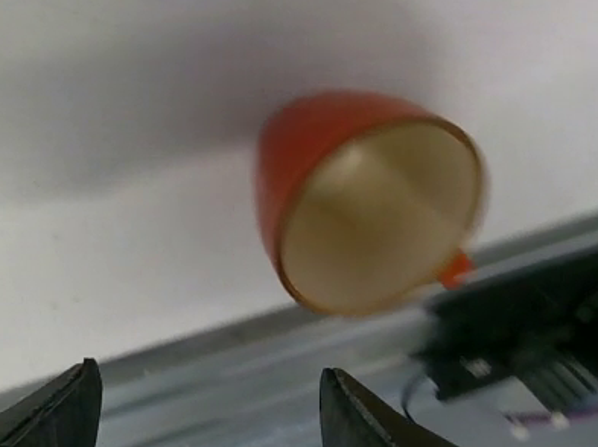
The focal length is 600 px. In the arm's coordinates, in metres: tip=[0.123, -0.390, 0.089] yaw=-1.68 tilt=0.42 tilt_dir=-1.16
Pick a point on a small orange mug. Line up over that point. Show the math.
Small orange mug: at (367, 181)
Where the gripper would land: (138, 227)
Error right in the image ≈ 0.052 m
Error up in the image ≈ 0.035 m
Image right, in the arm's axes = (cos(yaw), sin(yaw)) = (cos(-1.68), sin(-1.68)) = (-0.109, -0.994)
Image up, in the arm's axes = (-sin(yaw), cos(yaw)) = (0.994, -0.109)
Move = error right × image right + error up × image up = 0.052 × (-0.109, -0.994) + 0.035 × (0.994, -0.109) = (0.029, -0.056) m
New position = tip + move = (0.123, -0.390) + (0.029, -0.056) = (0.152, -0.446) m
Length of the move = √(0.029² + (-0.056)²) = 0.063 m
Lined up before the move (within 0.02 m)? 0.063 ≥ 0.02, so no
